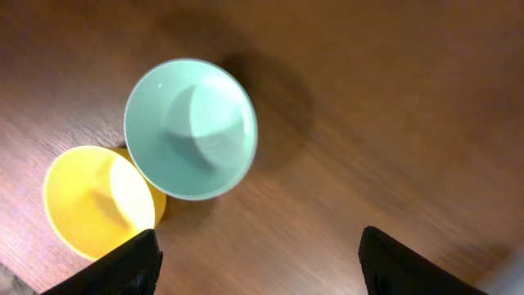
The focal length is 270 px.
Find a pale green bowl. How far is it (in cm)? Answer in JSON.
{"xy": [190, 118], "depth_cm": 28.3}
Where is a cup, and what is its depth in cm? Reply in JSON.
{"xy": [102, 204], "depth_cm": 31.3}
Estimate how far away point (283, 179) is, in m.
0.281
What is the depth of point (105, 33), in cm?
28.6
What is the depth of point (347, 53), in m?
0.253
